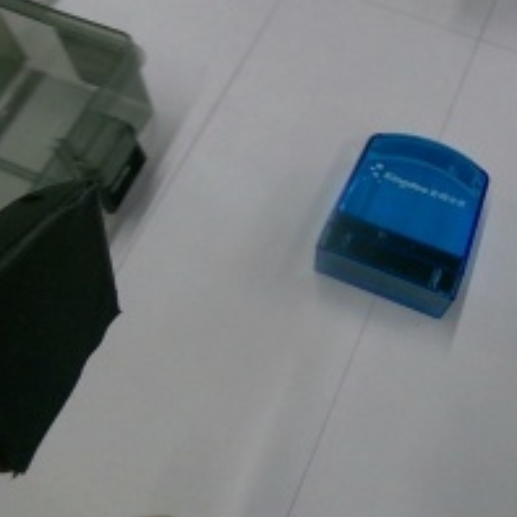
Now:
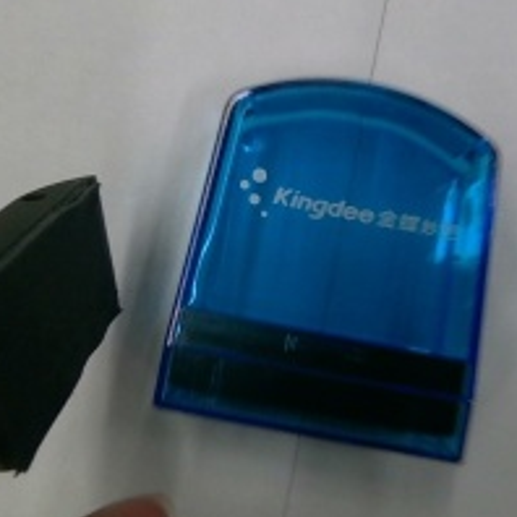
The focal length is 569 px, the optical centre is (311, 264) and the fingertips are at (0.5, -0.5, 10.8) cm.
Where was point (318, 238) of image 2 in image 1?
[403, 196]
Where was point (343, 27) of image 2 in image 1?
[424, 128]
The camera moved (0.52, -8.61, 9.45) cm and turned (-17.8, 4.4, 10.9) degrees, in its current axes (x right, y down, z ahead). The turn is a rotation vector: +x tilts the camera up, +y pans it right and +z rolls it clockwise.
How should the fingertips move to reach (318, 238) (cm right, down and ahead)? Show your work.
Same point in image 1: (403, 196)
Lens distortion: small
With the camera's turn undone = (403, 196) rotated by (17.8, -4.4, -10.9) degrees = (332, -8)
Disparity in y = -8 − 238 = -246 px
Pixels from centre = -8 − 264 = -272 px
Depth = (focal length × move down − pixels from centre × move ahead) ÷ disparity = (569 × (-8.61) − (-272) × 9.45) ÷ (-246) = (-4899.09 − (-2570.4)) ÷ (-246) = -2328.69 ÷ (-246) = 9.5 cm
Right of the camera = (x − centre x) × depth ÷ focal length = (318 − 311) × 9.5 ÷ 569 = 0.1 cm
Down from the camera = (y − centre y) × depth ÷ focal length = (238 − 264) × 9.5 ÷ 569 = -0.4 cm
Offset = (right, down, depth) − fingertips = (0.1, -0.4, 9.5) − (0.5, -0.5, 10.8) = (-0.4, 0.1, -1.3) cm
Would closing now pinch that exact spot? yes
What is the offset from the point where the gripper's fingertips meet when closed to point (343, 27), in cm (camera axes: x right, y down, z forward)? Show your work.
Same point in image 1: (424, 128)
Lens distortion: small
With the camera's turn undone = (424, 128) rotated by (17.8, -4.4, -10.9) degrees = (342, -96)
Disparity in y = -96 − 27 = -123 px
Pixels from centre = -96 − 264 = -360 px
Depth = (focal length × move down − pixels from centre × move ahead) ÷ disparity = (569 × (-8.61) − (-360) × 9.45) ÷ (-123) = (-4899.09 − (-3402)) ÷ (-123) = -1497.09 ÷ (-123) = 12.2 cm
Right of the camera = (x − centre x) × depth ÷ focal length = (343 − 311) × 12.2 ÷ 569 = 0.7 cm
Down from the camera = (y − centre y) × depth ÷ focal length = (27 − 264) × 12.2 ÷ 569 = -5.1 cm
Offset = (right, down, depth) − fingertips = (0.7, -5.1, 12.2) − (0.5, -0.5, 10.8) = (0.2, -4.6, 1.4) cm
Would closing now pinch that exact spot? no
